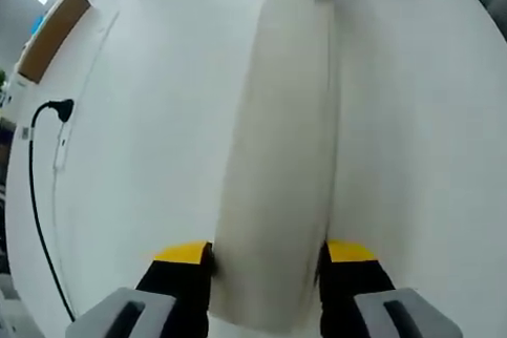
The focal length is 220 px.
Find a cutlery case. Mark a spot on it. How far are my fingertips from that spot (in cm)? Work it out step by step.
Where the fingertips would meet: pixel (270, 227), depth ~ 12.4 cm
Cutlery case: pixel (283, 148), depth ~ 10.8 cm
Forward = object depth - fingertip depth = 10.8 - 12.4 = -1.6 cm
Right of the fingertips ~ 0.7 cm
Down from the fingertips ~ -4.7 cm
Straight-line distance = sqrt(forward**2 + right**2 + down**2) = sqrt((-1.6)**2 + 0.7**2 + (-4.7)**2) = 5.0 cm
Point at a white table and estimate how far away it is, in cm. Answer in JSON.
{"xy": [449, 148], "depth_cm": 12.0}
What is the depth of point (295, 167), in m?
0.104
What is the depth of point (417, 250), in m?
0.107
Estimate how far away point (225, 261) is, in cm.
9.7
